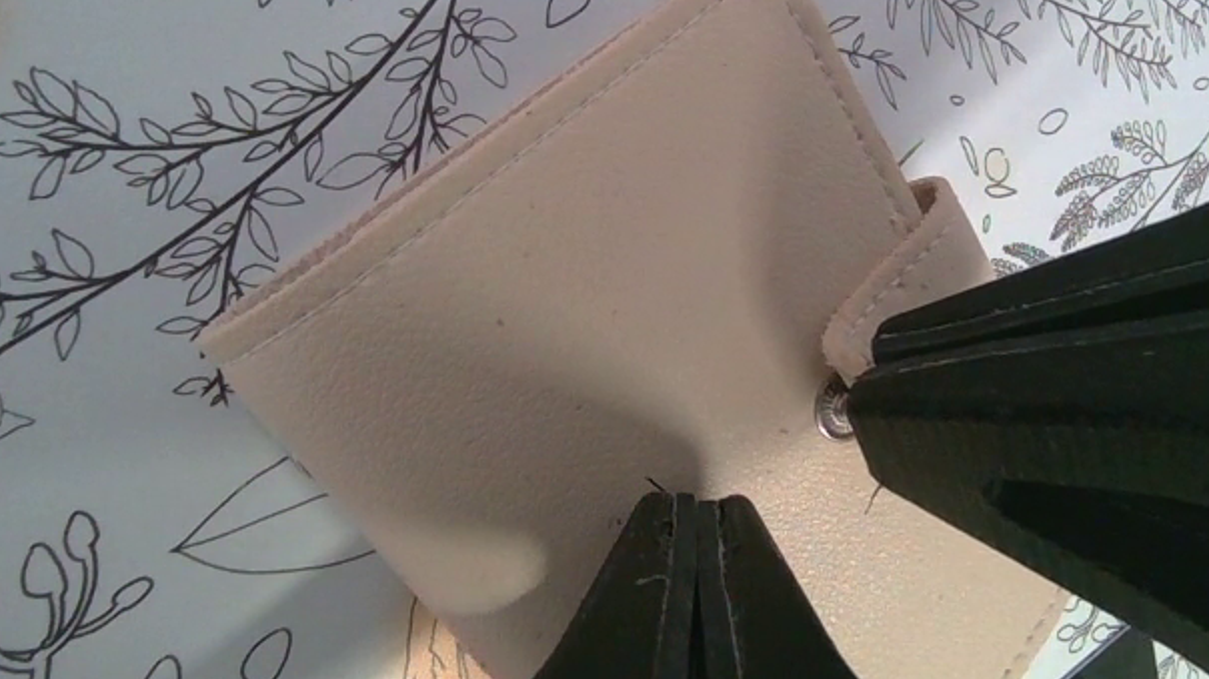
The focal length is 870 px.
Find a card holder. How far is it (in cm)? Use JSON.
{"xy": [575, 325], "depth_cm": 8.9}
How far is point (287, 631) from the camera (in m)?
0.092
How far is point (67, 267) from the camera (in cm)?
8.1
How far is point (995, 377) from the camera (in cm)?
7.7
